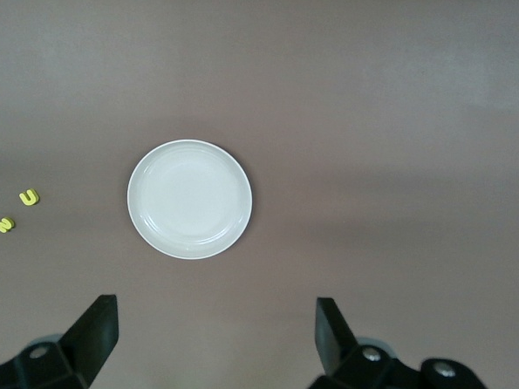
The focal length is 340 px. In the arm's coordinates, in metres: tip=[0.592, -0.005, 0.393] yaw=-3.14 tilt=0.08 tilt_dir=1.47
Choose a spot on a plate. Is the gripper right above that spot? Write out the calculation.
Plate: at (188, 189)
Where the gripper would land: (235, 172)
Error right in the image ≈ -0.077 m
Error up in the image ≈ -0.032 m
Image right, in the arm's axes = (cos(yaw), sin(yaw)) = (cos(-3.14), sin(-3.14)) = (-1.000, -0.002)
Image up, in the arm's axes = (-sin(yaw), cos(yaw)) = (0.002, -1.000)
Move = error right · image right + error up · image up = -0.077 · (-1.000, -0.002) + (-0.032) · (0.002, -1.000) = (0.077, 0.032) m
Target = tip + move = (0.592, -0.005) + (0.077, 0.032) = (0.669, 0.027) m
Length of the move = √(0.077² + 0.032²) = 0.083 m
Lined up (within 0.02 m)? 0.083 ≥ 0.02, so no
